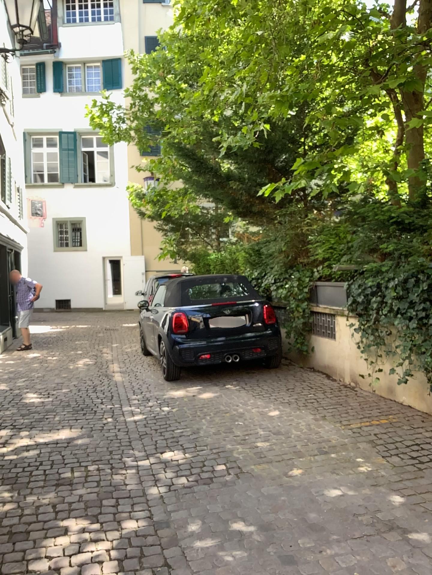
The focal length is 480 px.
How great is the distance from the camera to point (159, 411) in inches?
195

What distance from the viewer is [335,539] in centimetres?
250

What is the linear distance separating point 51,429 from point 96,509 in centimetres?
177

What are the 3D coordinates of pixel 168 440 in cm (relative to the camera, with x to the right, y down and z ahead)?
(-41, 132, 411)

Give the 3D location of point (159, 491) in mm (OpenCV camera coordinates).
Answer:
(-374, 1350, 3139)

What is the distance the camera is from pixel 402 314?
454 cm

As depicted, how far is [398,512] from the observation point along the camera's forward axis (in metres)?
2.73

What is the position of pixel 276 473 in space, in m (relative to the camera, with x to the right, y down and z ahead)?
(0.42, 1.31, 3.34)

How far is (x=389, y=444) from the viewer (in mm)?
3783

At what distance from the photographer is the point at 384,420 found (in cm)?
436

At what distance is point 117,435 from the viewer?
4.26m

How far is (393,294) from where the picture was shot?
4570mm

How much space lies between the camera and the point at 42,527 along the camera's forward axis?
269cm

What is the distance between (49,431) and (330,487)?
2627mm
